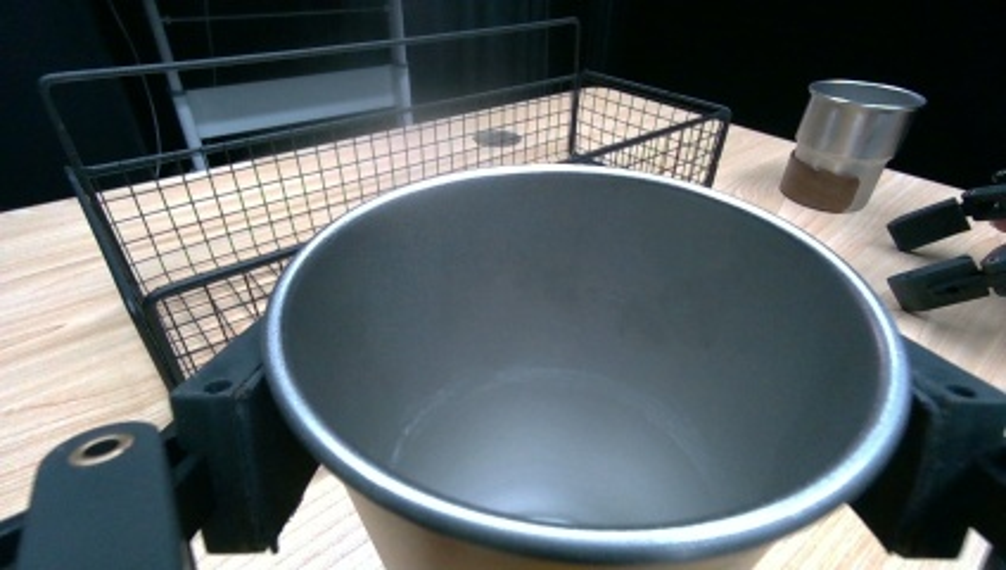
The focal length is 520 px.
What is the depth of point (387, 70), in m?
1.856
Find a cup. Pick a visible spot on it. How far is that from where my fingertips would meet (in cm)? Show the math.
Where the fingertips would meet: at (547, 319), depth ≈ 11.4 cm
Cup: at (857, 115), depth ≈ 36.4 cm
Forward = object depth - fingertip depth = 36.4 - 11.4 = 25.0 cm
Right of the fingertips ≈ 24.3 cm
Down from the fingertips ≈ -12.9 cm
Straight-line distance = √(forward² + right² + down²) = √(25.0² + 24.3² + (-12.9)²) = 37.2 cm
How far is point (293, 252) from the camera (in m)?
0.190
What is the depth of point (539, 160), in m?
0.482
